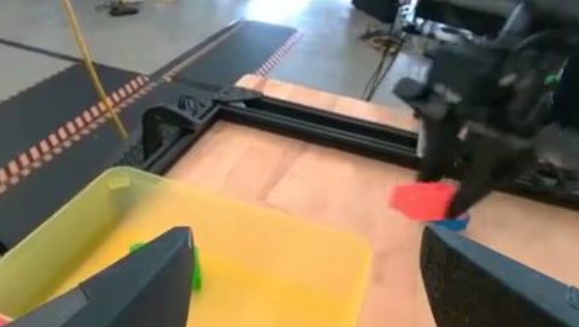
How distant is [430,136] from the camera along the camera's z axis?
0.43m

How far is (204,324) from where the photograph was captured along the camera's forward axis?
0.38 meters

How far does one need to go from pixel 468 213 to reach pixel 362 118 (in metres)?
0.24

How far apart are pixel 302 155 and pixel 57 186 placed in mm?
1503

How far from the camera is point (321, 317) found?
407mm

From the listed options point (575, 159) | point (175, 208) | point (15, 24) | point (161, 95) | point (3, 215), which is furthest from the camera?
point (15, 24)

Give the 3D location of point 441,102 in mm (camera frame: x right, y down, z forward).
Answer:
(125, -50, 402)

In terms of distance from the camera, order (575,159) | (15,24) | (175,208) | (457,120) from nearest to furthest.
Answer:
(575,159), (457,120), (175,208), (15,24)

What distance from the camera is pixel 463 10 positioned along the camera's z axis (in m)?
0.94

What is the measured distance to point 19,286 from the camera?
340mm

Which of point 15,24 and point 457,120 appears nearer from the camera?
point 457,120

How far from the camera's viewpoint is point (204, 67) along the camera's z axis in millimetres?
3016

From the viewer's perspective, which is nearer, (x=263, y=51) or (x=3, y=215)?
(x=3, y=215)

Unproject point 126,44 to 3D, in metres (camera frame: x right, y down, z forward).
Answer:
(-1.128, -0.817, 3.197)

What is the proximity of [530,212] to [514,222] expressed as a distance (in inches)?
1.51

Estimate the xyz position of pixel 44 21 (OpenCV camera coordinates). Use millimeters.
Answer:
(-1798, -1042, 3357)

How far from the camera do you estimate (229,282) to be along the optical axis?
425 mm

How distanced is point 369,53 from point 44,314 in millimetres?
3709

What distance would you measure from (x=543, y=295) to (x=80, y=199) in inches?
15.36

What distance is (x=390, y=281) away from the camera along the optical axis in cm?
45.7

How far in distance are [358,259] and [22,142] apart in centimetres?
205.6

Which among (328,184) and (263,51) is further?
(263,51)

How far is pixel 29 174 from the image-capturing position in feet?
6.05
